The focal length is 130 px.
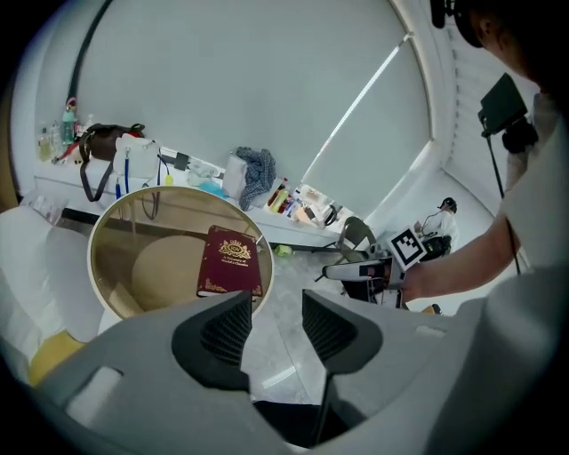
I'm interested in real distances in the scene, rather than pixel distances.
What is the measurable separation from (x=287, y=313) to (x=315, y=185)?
3.559 ft

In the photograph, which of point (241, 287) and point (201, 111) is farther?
point (201, 111)

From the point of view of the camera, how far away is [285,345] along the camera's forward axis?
2.218 ft

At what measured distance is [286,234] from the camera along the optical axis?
1.199m

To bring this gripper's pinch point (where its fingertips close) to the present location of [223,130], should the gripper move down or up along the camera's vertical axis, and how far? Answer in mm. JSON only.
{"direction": "up", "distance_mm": 581}

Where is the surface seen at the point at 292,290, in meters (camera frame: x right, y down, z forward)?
(0.062, 0.533, 1.054)

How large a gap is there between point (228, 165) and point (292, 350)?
3.897 ft

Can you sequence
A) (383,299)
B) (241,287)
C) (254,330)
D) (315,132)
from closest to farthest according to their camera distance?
(383,299) < (241,287) < (254,330) < (315,132)

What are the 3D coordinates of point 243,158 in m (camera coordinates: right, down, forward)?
(-0.237, -0.379, 0.687)

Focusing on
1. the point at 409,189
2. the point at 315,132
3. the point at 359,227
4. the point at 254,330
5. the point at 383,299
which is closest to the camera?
the point at 383,299

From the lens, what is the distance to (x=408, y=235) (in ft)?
0.644

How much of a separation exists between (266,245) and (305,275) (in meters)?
0.884

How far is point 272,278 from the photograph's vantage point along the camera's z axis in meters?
0.444

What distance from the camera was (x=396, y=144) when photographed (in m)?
1.212

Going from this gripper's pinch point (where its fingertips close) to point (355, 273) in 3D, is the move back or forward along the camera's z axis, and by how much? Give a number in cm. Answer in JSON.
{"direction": "forward", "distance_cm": 11.4}

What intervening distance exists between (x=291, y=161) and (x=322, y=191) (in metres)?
0.511

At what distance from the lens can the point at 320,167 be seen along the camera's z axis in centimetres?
107.4

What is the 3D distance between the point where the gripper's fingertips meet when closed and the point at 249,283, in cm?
26.5

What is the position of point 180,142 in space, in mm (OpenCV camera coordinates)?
(-567, -454, 550)

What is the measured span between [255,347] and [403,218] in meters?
2.770

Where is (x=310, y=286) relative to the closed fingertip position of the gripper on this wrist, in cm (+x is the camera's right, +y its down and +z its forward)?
(23.1, 52.2, 109.2)

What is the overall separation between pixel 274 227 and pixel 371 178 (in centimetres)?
138.6

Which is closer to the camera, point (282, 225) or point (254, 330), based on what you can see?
point (254, 330)

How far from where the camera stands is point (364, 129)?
934mm

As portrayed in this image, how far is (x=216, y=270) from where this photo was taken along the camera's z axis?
0.994 feet

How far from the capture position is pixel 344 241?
4.824 ft
